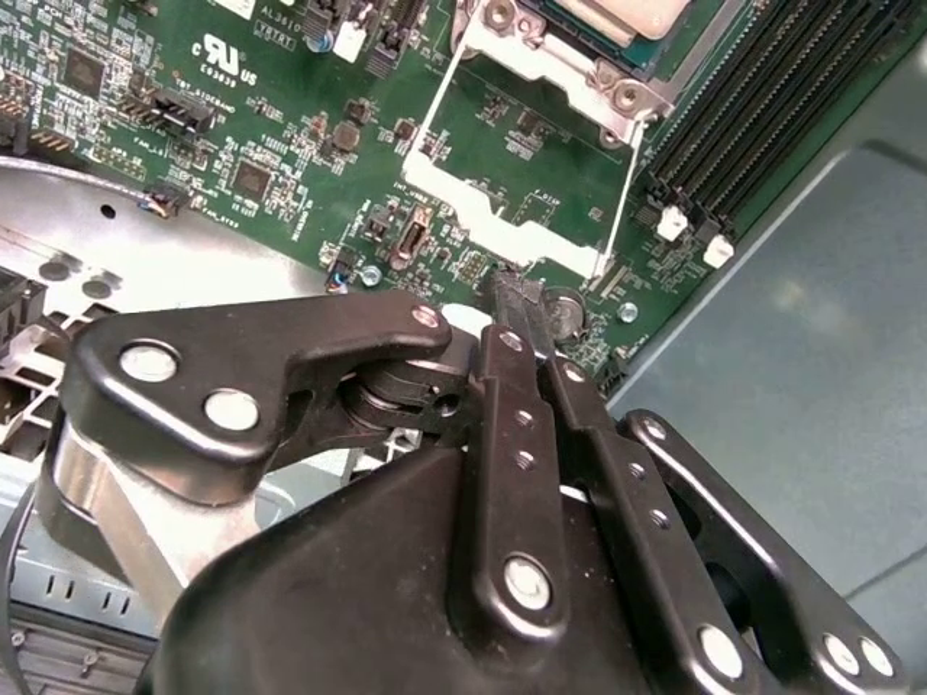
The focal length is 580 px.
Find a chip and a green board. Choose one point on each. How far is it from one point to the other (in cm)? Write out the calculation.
Chip: pixel (84, 71), depth ~ 18.1 cm
Green board: pixel (307, 196), depth ~ 20.3 cm
Gap in the image plane ~ 7.4 cm
Depth gap = 20.3 - 18.1 = 2.2 cm
Total distance = sqrt(gap in the image plane**2 + depth gap**2) = sqrt(7.4**2 + 2.2**2) = 7.7 cm
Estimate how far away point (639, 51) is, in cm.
16.9
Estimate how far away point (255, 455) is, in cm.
6.8
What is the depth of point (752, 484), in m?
0.161
